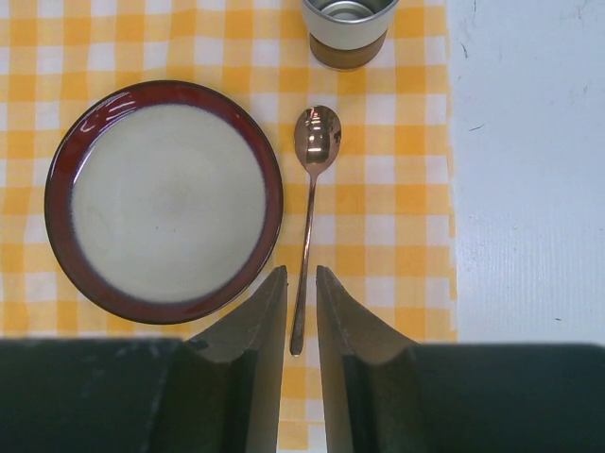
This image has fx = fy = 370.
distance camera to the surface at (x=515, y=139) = 12.2 inches
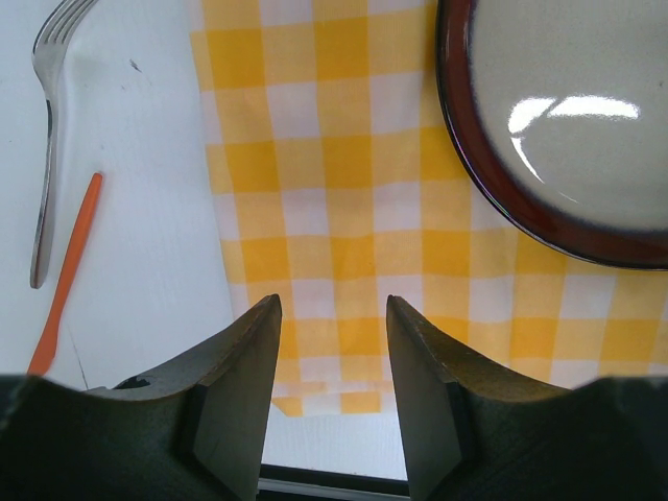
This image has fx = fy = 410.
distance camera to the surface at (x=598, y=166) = 7.3 inches
